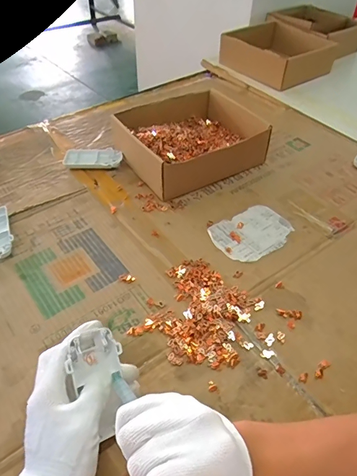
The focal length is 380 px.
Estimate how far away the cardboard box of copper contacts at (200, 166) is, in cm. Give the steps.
Opposite edges: (129, 166), (261, 119)
True span ≈ 24.0 cm
Span in pixels = √((261 - 129)² + (166 - 119)²) = 140 px
Depth = focal length · true span / span in pixels = 380 · 24.0 / 140 = 65.1 cm
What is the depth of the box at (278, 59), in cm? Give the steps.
Opposite edges: (221, 34), (327, 73)
True span ≈ 27.6 cm
Span in pixels = √((327 - 221)² + (73 - 34)²) = 113 px
Depth = focal length · true span / span in pixels = 380 · 27.6 / 113 = 92.8 cm
